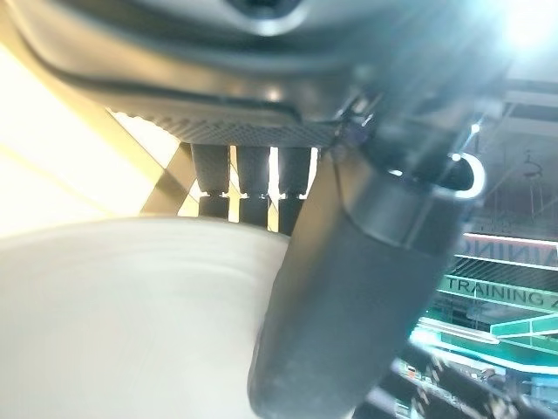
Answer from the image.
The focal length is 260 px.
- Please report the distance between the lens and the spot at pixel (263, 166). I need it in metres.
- Somewhere near 0.132 m.
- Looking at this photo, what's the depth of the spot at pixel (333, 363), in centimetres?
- 7.5 cm.
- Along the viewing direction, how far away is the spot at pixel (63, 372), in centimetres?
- About 11.5 cm from the camera.
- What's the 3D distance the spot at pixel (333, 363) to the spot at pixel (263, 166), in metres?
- It comes to 0.092 m.
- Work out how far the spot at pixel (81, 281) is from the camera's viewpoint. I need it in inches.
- It's about 4.6 in away.
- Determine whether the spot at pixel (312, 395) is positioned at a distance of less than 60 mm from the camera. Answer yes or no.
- no
